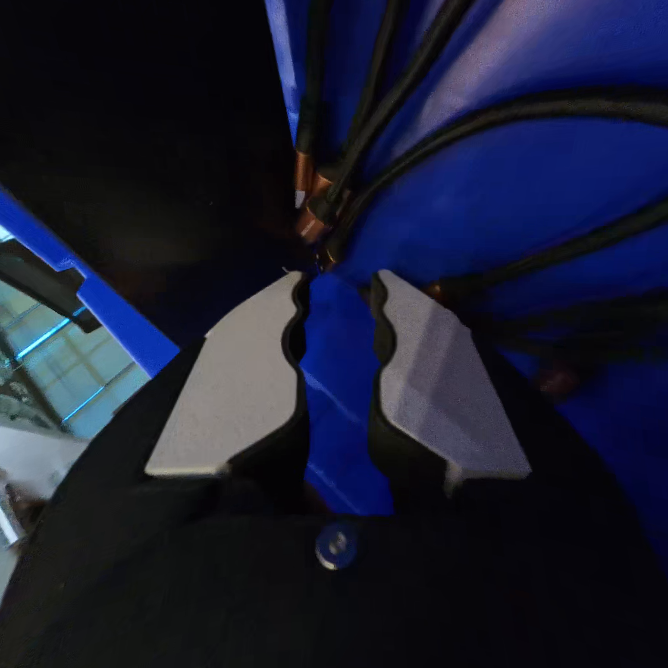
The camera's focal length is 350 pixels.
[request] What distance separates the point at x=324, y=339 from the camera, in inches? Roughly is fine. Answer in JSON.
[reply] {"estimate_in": 7}
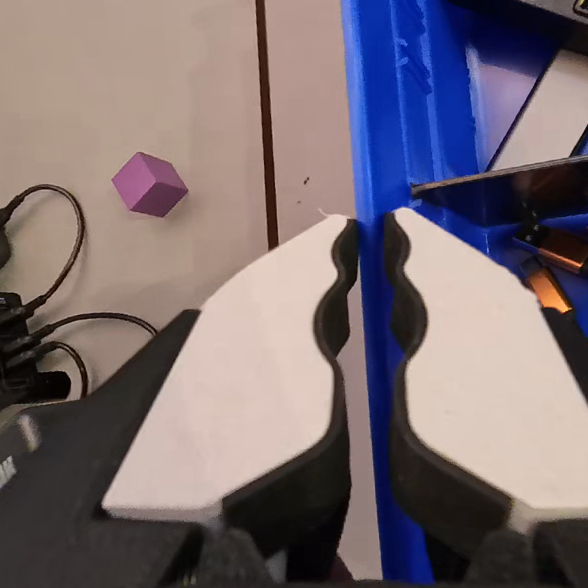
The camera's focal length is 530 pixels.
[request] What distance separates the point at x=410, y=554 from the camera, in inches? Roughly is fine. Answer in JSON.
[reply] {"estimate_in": 5}
